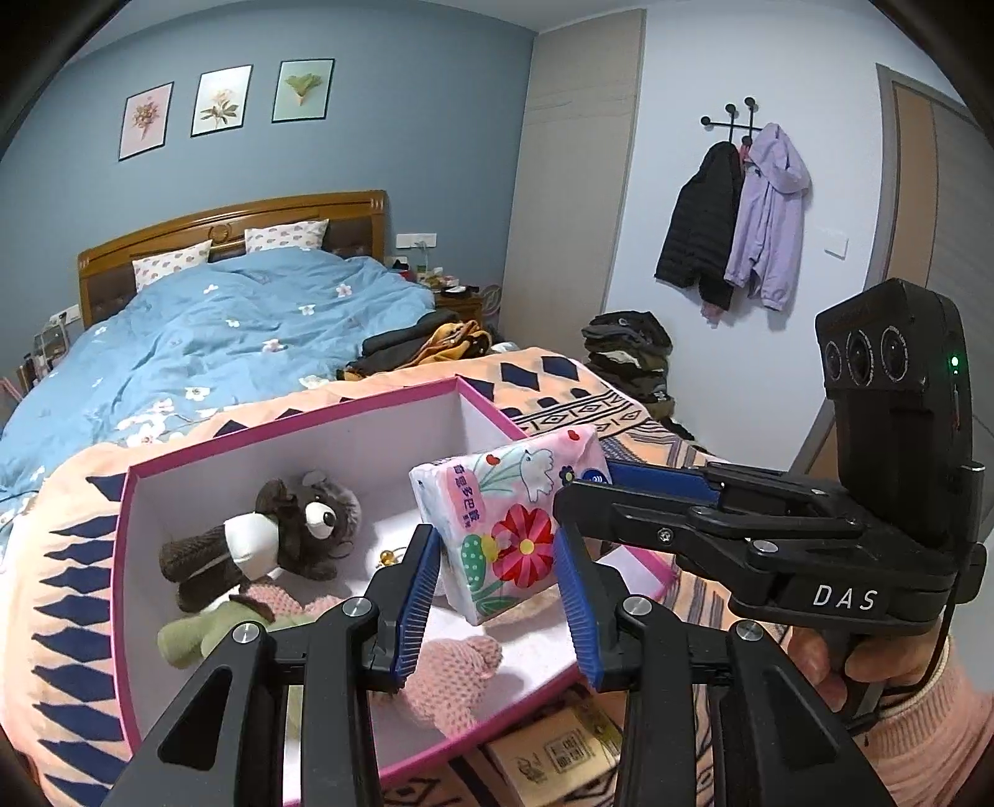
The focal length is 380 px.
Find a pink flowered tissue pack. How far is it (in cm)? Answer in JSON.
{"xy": [488, 503], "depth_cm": 11.8}
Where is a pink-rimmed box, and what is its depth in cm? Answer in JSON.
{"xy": [371, 441], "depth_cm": 31.1}
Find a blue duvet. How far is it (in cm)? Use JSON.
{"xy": [256, 326], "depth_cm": 100.7}
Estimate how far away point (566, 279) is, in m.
1.961
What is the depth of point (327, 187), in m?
1.542
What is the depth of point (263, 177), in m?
1.317
